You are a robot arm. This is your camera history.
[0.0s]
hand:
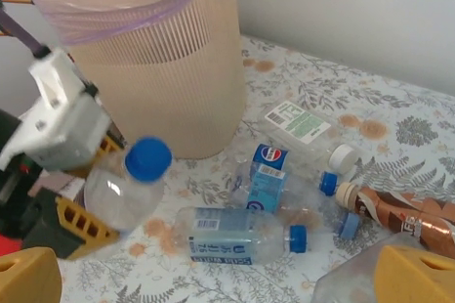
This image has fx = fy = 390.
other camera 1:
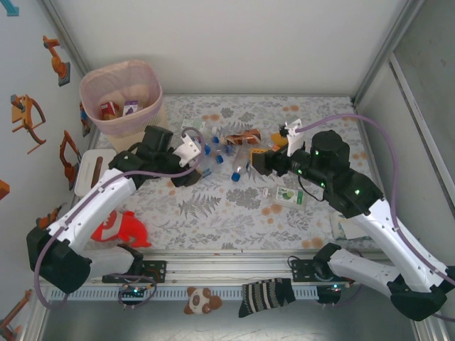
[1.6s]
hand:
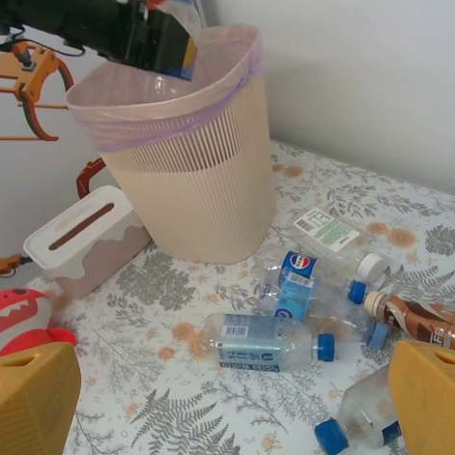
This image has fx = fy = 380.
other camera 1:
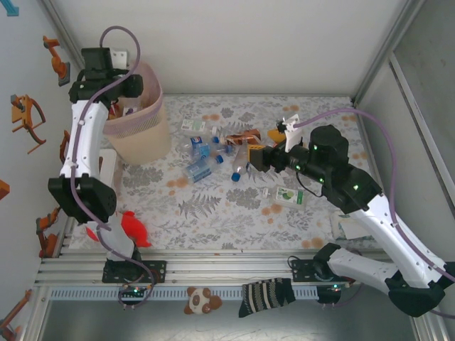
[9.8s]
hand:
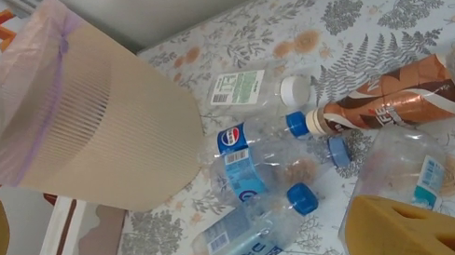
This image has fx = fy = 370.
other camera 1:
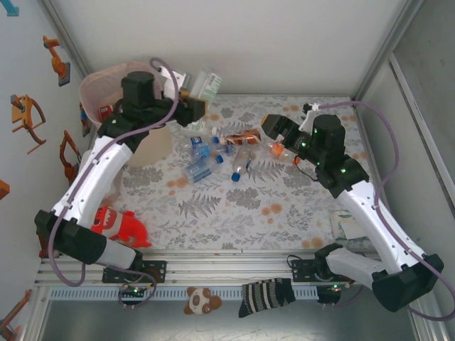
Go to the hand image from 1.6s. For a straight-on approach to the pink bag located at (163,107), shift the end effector 3 inches to the left and 0 inches up.
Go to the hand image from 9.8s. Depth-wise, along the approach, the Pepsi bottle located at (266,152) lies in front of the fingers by 12 inches.
